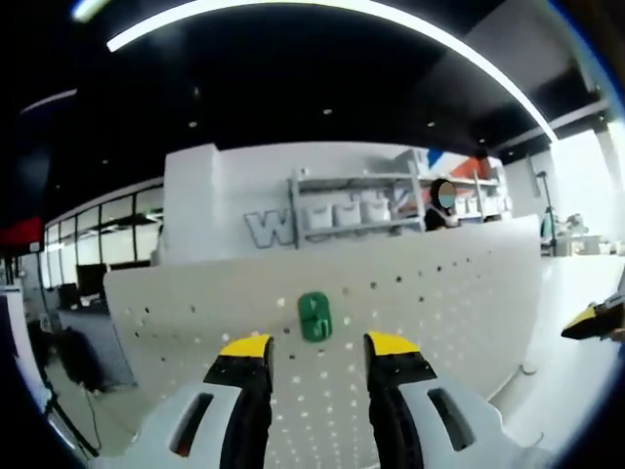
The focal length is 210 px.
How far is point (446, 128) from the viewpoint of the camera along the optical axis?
244.6cm

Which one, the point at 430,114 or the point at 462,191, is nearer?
the point at 430,114

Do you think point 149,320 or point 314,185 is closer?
point 149,320

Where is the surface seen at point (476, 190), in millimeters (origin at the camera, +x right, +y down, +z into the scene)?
(2770, -840, 2727)

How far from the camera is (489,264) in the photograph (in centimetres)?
20.0

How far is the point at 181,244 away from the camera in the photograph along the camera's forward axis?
2131 mm

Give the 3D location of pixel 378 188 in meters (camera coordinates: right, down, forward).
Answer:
(0.911, -0.735, 2.865)

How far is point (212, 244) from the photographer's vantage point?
2224mm

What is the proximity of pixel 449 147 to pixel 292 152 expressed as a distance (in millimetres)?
2837

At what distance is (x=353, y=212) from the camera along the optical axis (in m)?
2.158

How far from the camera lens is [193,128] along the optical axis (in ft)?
6.296

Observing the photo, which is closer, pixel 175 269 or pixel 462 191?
pixel 175 269

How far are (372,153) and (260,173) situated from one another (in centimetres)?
167.4

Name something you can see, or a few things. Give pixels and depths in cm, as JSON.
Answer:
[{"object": "white perforated mounting plate", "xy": [430, 313], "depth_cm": 17.9}, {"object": "green hook", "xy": [314, 317], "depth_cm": 15.8}]

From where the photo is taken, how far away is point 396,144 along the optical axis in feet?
9.505

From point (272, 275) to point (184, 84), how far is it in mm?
2253

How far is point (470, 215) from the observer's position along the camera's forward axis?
2563 mm

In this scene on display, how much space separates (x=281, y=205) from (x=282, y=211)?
7.8 cm
